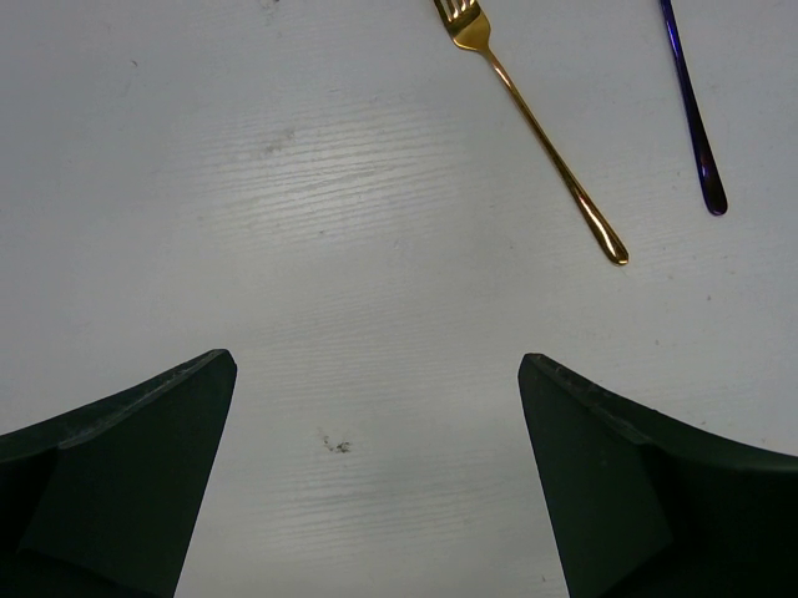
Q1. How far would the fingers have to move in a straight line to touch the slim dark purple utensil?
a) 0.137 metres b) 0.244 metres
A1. b)

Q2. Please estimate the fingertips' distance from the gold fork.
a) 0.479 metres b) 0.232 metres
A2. b)

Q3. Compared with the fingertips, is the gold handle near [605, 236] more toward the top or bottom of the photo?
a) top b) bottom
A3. a)

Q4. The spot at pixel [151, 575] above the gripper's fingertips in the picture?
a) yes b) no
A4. b)

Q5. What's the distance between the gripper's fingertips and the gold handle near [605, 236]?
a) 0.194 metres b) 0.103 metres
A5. a)

